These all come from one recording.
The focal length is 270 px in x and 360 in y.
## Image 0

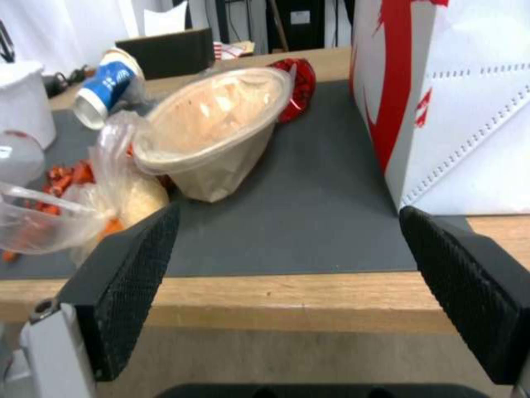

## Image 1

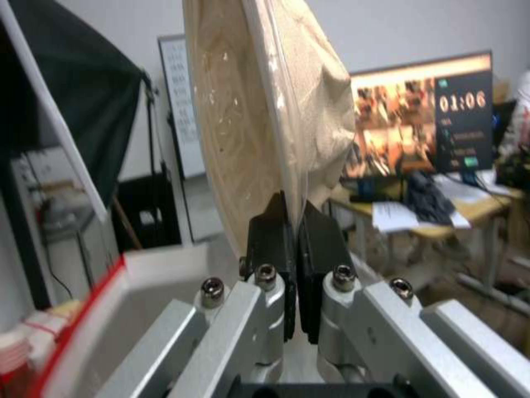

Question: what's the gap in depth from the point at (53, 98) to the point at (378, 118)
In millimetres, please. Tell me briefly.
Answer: 341 mm farther.

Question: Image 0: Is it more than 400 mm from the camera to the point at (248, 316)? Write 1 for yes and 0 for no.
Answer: 0

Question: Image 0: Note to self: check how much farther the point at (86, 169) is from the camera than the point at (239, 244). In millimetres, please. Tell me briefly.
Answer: Around 74 mm, I think.

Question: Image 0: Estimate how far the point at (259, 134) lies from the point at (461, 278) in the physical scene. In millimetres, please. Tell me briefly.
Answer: ~215 mm

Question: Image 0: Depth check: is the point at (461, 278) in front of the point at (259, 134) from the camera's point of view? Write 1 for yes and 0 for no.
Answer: 1

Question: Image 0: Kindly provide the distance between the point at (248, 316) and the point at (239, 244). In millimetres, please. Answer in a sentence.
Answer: The distance is about 58 mm.

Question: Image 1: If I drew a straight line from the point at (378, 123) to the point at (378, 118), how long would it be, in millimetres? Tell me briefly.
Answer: Around 17 mm.

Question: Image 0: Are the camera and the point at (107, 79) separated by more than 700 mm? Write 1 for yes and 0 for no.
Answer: 0

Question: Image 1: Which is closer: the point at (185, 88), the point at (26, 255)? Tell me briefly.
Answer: the point at (26, 255)

